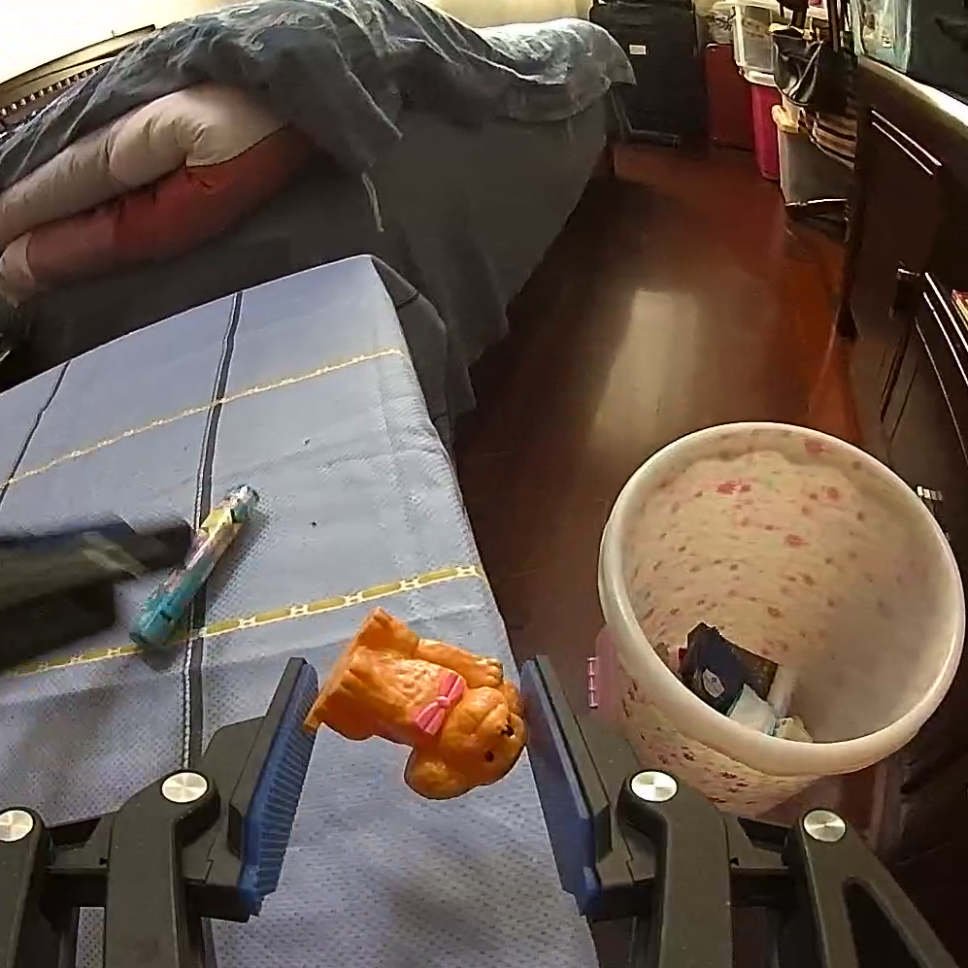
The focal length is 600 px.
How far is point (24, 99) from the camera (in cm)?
158.8
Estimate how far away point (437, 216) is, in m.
0.692
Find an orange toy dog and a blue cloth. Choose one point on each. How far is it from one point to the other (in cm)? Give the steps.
Orange toy dog: at (405, 687), depth ≈ 10.7 cm
Blue cloth: at (335, 56), depth ≈ 39.7 cm
Gap across the image ≈ 43.8 cm
Depth gap = 39.7 - 10.7 = 29.0 cm
Distance = sqrt(gap across the image^2 + depth gap^2) = sqrt(43.8^2 + 29.0^2) = 52.5 cm
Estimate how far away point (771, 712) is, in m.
0.407
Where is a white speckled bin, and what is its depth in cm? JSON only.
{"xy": [777, 534], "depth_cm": 37.9}
